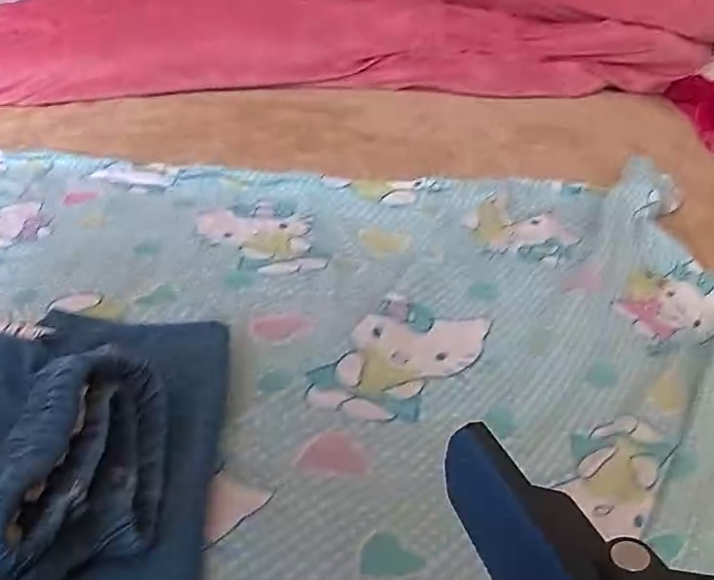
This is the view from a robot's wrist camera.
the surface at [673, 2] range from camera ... 89.4 cm
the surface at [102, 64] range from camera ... 76.7 cm
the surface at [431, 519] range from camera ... 25.8 cm
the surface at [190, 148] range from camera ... 61.9 cm
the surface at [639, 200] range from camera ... 51.0 cm
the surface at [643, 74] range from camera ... 95.6 cm
